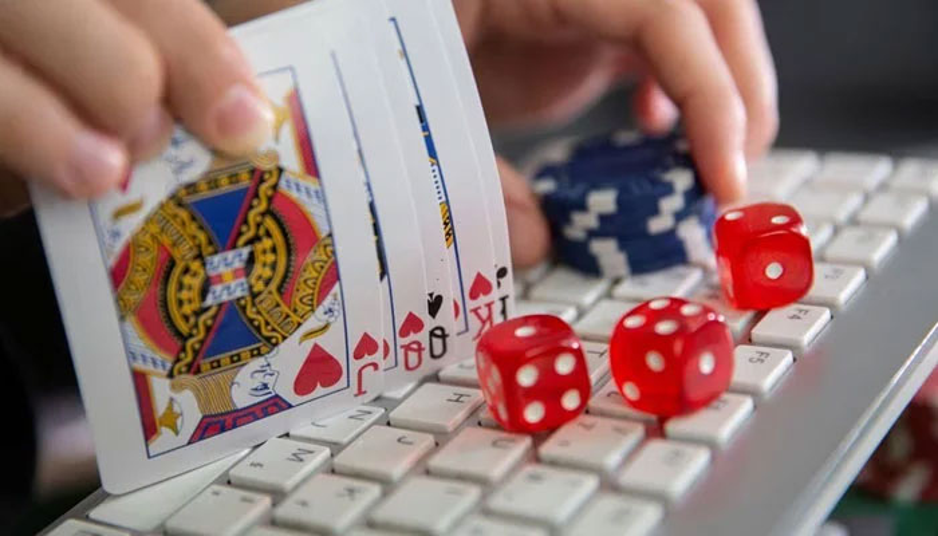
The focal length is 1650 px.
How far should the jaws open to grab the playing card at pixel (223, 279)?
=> Approx. 7.1 centimetres.
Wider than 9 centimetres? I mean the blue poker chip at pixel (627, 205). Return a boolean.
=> False
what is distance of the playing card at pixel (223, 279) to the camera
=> Approx. 30.2 centimetres.
